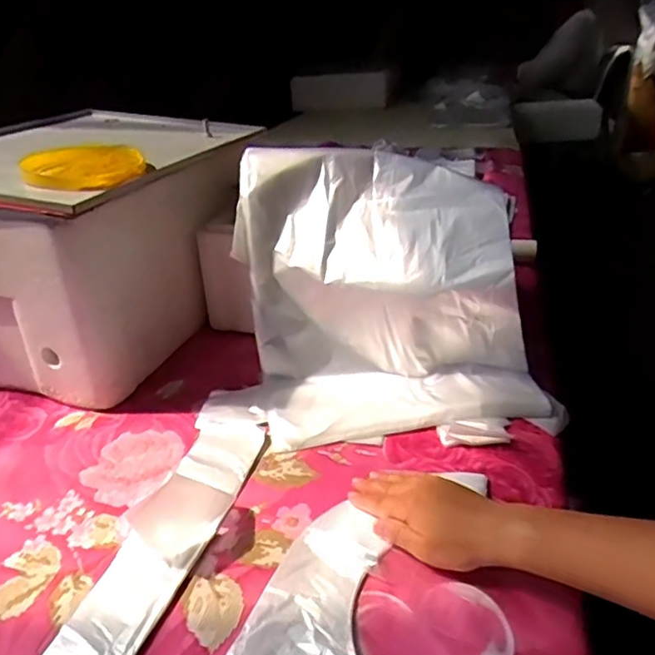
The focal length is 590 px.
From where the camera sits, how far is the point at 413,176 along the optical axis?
27.00 inches

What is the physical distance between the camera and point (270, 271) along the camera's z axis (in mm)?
698

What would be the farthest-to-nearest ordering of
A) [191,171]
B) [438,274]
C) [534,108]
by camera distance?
[534,108] > [191,171] > [438,274]

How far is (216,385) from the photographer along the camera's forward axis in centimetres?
70.6

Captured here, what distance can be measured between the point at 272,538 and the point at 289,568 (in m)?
0.038

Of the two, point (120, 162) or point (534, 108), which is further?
point (534, 108)

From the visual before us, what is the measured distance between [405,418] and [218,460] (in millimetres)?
198

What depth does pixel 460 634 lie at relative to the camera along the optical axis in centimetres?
42.7

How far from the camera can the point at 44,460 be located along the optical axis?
2.005 feet

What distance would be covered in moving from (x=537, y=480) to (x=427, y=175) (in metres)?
0.350

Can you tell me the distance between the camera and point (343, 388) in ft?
2.238

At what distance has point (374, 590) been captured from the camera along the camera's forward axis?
18.23 inches

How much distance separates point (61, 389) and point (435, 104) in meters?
2.118

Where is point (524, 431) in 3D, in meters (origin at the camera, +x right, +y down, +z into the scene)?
(0.208, 0.110, 0.626)

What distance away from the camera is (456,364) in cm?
71.1

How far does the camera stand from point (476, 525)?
0.443m

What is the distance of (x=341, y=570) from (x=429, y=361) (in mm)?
292

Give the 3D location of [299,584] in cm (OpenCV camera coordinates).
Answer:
(-2.2, 20.3, 46.8)

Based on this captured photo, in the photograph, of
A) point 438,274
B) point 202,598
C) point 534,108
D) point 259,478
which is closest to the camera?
point 202,598

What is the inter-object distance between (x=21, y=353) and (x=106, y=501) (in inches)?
8.93

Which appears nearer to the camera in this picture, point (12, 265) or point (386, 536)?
point (386, 536)

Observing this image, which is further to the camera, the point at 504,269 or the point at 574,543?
the point at 504,269

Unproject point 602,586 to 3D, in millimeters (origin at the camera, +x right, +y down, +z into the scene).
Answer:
(183, 172, 394)
